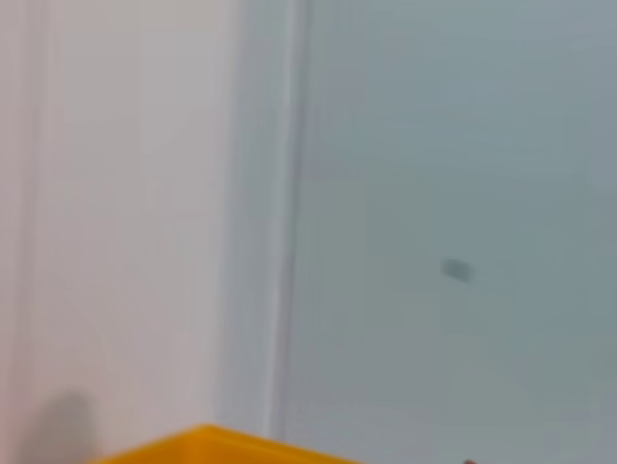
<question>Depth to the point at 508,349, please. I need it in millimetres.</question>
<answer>747 millimetres</answer>
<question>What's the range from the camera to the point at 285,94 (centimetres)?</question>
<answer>81.4 centimetres</answer>
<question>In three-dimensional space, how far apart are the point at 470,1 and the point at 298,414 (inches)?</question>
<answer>19.1 inches</answer>
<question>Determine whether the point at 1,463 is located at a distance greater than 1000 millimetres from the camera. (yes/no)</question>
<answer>No</answer>
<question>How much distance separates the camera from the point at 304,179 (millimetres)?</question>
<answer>813 millimetres</answer>
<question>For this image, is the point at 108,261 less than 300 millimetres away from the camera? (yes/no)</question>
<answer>No</answer>
